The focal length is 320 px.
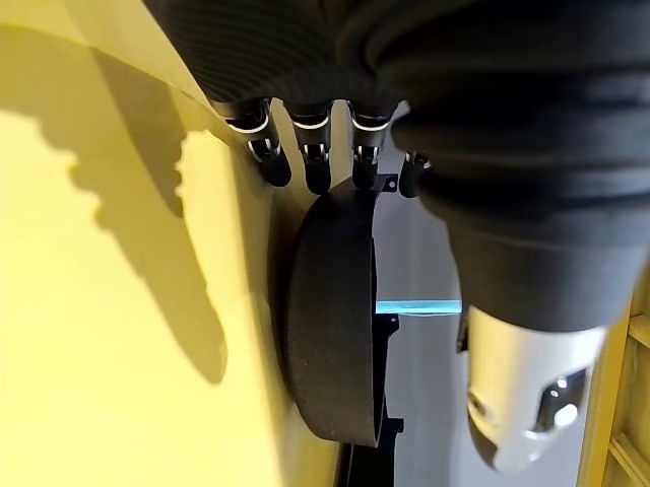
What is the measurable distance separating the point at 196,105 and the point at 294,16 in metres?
0.075

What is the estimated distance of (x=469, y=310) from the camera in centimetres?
7.2

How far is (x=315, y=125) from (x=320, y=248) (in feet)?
0.219

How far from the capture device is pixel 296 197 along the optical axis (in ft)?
0.743

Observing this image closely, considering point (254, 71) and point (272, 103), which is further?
point (272, 103)

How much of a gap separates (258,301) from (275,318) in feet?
0.087

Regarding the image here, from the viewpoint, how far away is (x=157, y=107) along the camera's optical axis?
0.336 feet

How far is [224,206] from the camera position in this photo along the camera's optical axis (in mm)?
140

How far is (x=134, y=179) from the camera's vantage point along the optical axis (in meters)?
0.094

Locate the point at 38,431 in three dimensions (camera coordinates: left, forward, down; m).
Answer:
(0.065, 0.070, 0.038)

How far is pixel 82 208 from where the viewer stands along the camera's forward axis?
79 millimetres

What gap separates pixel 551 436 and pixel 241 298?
0.126 m

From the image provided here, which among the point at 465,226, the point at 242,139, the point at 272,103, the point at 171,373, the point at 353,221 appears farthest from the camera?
the point at 272,103

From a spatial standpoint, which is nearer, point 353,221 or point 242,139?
point 242,139

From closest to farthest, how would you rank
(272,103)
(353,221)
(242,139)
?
(242,139) → (353,221) → (272,103)

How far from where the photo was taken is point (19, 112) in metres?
0.066

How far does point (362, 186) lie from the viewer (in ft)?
0.681

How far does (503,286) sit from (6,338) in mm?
100

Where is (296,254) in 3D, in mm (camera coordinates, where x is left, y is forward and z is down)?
(21, 186, -4)

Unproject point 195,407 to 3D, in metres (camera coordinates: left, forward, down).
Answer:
(0.052, 0.122, 0.056)

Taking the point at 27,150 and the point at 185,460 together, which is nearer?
the point at 27,150

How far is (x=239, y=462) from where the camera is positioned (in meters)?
0.155

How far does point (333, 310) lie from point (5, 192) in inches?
5.46
